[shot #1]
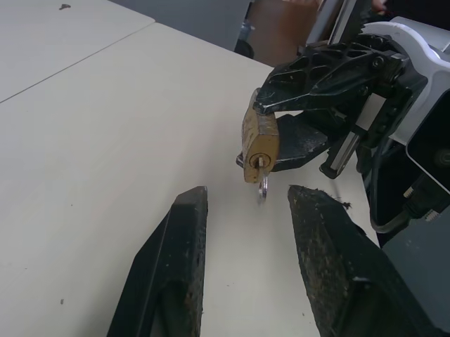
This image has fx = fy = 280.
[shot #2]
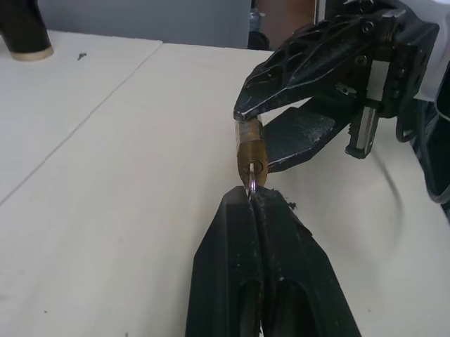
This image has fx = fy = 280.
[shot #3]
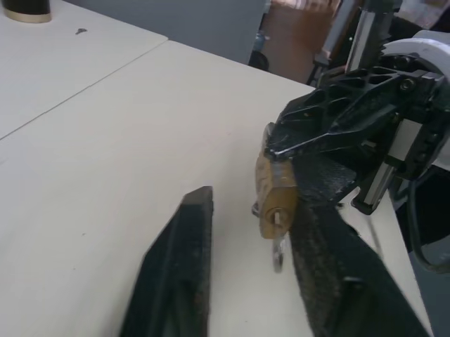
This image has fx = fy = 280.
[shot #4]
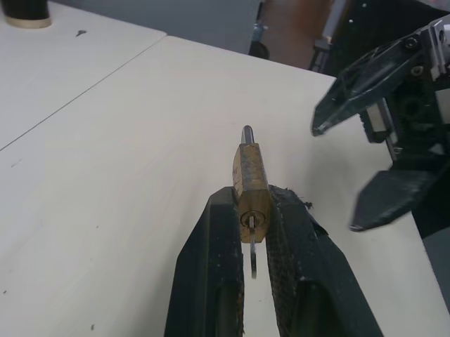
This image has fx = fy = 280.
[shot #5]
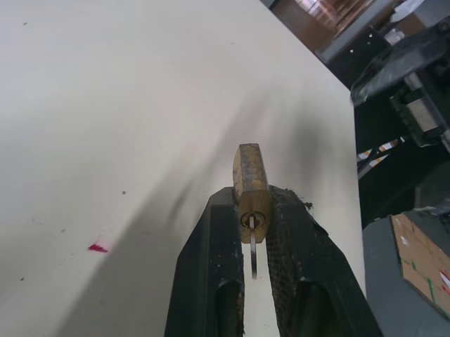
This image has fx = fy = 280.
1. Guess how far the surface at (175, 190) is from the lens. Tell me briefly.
Depth: 6.0 inches.
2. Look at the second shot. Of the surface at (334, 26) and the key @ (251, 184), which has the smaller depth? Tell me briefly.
The key @ (251, 184), it seems.
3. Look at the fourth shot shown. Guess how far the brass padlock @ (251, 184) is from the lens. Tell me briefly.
About 3.4 inches from the camera.
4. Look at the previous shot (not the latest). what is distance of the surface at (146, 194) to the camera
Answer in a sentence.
The camera is 9.3 inches from the surface at (146, 194).
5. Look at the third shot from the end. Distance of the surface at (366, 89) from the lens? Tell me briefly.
Approximately 4.1 inches.
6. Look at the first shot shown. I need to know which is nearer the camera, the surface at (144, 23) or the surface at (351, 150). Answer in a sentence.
It's the surface at (351, 150).
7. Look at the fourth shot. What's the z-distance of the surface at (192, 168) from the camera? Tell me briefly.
10.6 inches.
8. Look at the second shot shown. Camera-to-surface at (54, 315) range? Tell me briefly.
6.9 inches or so.
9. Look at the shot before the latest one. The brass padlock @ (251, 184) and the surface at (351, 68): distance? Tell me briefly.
About 3.9 inches, straight-line.
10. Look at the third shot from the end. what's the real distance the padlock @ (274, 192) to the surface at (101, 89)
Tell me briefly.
13.2 inches or so.
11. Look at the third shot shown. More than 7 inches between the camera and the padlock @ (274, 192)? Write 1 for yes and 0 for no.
0
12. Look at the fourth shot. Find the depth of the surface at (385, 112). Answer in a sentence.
That's 5.7 inches.
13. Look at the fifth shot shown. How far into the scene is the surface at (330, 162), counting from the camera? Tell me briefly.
About 11.5 inches.
